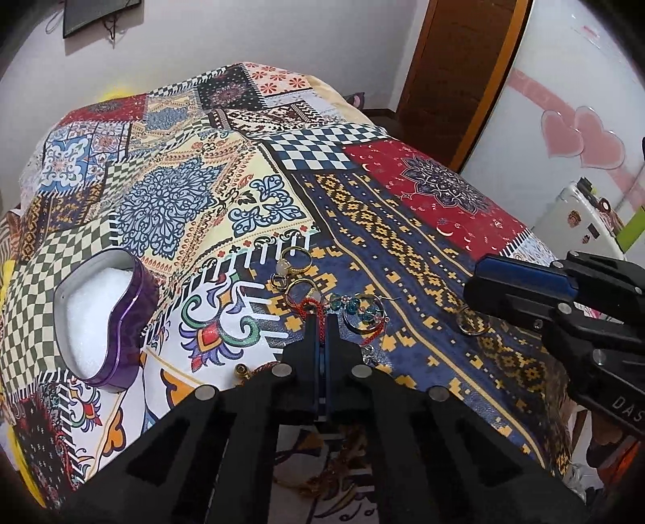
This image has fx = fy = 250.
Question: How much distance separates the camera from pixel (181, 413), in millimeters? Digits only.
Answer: 54

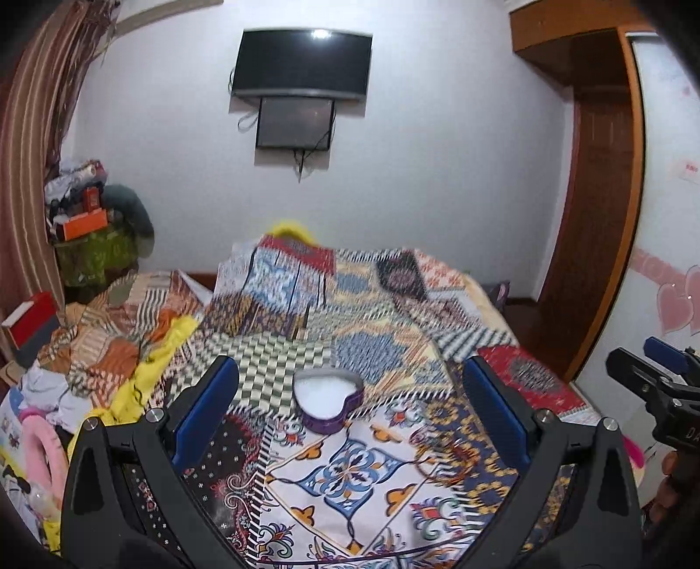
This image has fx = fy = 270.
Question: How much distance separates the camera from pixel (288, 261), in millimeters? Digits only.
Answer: 730

